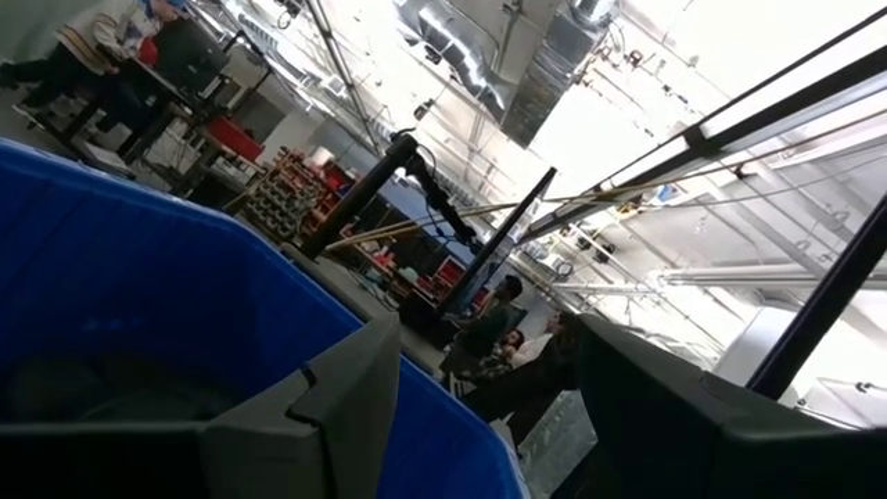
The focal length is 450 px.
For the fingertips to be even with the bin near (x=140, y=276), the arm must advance 291 mm.
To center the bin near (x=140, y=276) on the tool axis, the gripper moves 302 mm left and 109 mm down.
